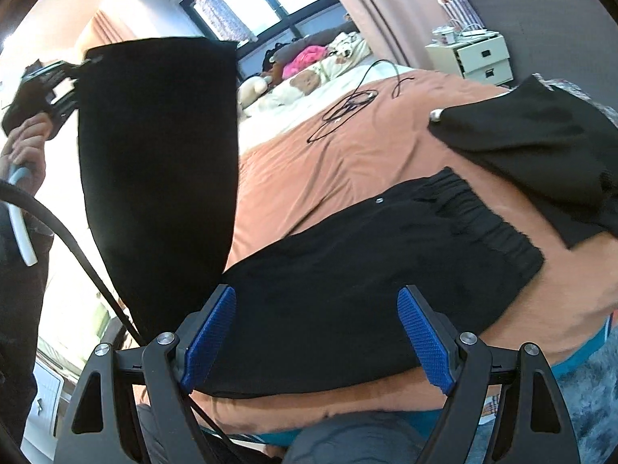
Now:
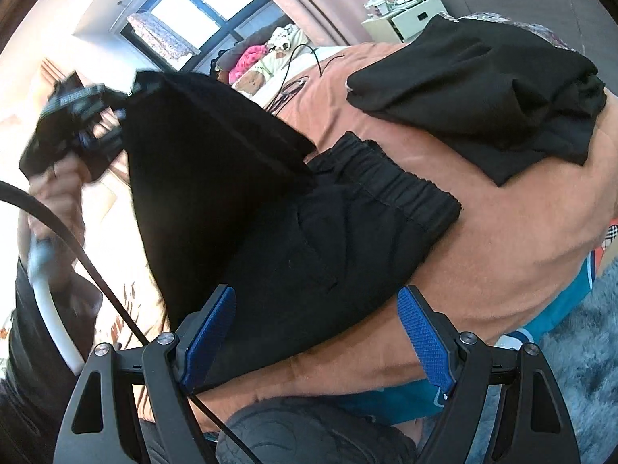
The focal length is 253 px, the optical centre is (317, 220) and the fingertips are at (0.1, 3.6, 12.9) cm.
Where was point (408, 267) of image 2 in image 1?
[501, 304]
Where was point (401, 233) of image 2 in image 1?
[505, 276]
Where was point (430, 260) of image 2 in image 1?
[515, 301]
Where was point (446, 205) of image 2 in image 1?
[537, 259]
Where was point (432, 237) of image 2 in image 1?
[523, 283]
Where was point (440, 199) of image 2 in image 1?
[533, 252]
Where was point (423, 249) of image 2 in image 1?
[513, 290]
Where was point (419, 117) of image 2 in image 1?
[518, 172]
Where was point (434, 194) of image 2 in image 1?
[529, 247]
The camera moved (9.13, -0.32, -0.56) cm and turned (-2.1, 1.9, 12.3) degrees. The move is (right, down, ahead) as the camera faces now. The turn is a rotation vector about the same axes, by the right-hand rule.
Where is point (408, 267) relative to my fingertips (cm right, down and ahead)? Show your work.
Match in image 1: (501, 304)
Lens distortion: too large to triangulate
Depth by eye ≈ 16.8 cm
Right of the camera ≈ 6.4 cm
Down from the camera ≈ 3.3 cm
From the fingertips = (right, down, depth) - fingertips = (6.4, 3.3, 16.8) - (0.1, 3.6, 12.9) = (6.3, -0.3, 3.9) cm
Between the fingers? no
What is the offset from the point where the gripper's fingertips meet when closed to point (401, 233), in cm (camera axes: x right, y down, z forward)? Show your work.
Match in image 1: (505, 276)
Lens distortion: too large to triangulate
Depth by eye ≈ 18.1 cm
Right of the camera ≈ 6.3 cm
Down from the camera ≈ 0.9 cm
From the fingertips = (right, down, depth) - fingertips = (6.3, 0.9, 18.1) - (0.1, 3.6, 12.9) = (6.2, -2.7, 5.2) cm
Between the fingers? no
